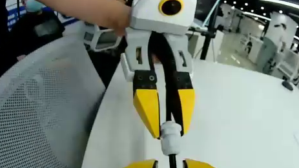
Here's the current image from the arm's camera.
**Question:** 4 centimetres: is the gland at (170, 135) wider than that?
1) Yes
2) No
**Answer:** 2)

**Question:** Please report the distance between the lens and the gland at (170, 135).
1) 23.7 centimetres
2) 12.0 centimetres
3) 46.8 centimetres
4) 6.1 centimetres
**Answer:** 2)

